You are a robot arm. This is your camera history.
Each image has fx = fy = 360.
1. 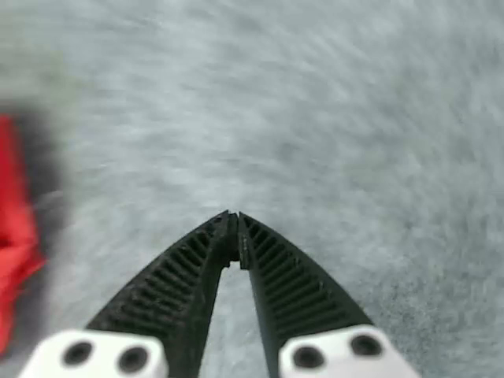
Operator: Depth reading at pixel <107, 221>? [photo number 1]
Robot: 147 mm
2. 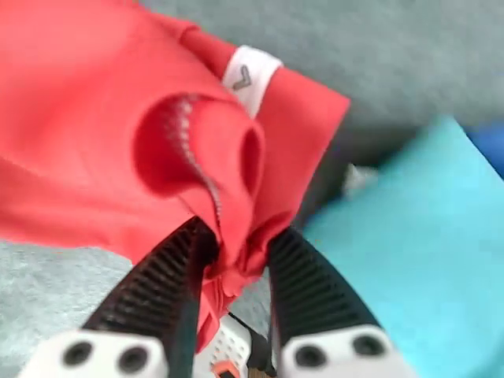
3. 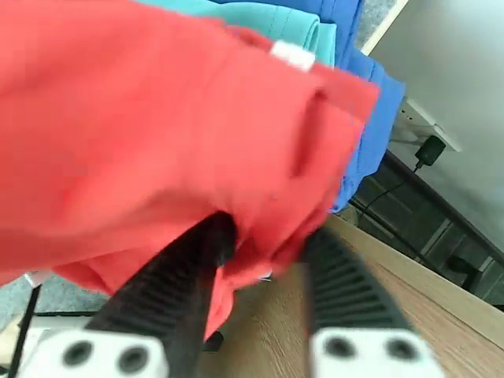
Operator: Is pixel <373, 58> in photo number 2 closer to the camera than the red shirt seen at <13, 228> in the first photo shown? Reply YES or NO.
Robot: NO
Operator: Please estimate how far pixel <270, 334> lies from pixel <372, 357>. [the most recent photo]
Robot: 265 mm
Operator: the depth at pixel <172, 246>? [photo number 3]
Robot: 109 mm
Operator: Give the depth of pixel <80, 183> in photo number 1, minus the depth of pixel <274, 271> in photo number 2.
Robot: 40 mm
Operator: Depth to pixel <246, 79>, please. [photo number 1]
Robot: 134 mm
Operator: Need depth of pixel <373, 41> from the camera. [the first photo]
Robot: 133 mm
